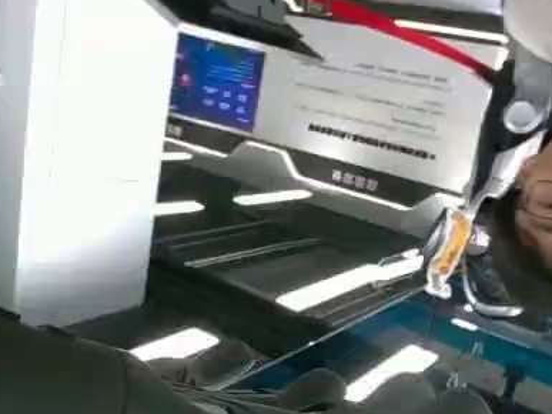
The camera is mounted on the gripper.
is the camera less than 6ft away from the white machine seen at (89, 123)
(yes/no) no
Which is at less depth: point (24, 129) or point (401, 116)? point (24, 129)
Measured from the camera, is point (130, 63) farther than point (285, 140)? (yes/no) no
